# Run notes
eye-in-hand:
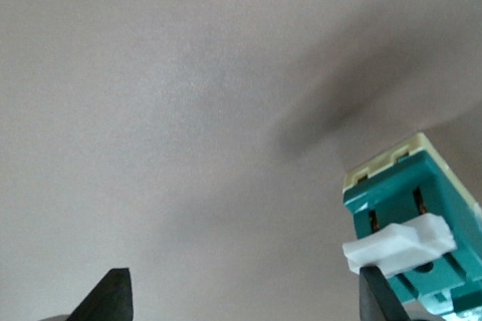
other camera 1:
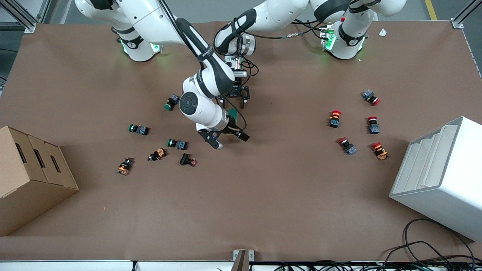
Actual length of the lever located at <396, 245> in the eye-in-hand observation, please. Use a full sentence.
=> From one end to the other, the lever located at <396, 245> in the eye-in-hand observation is roughly 42mm.
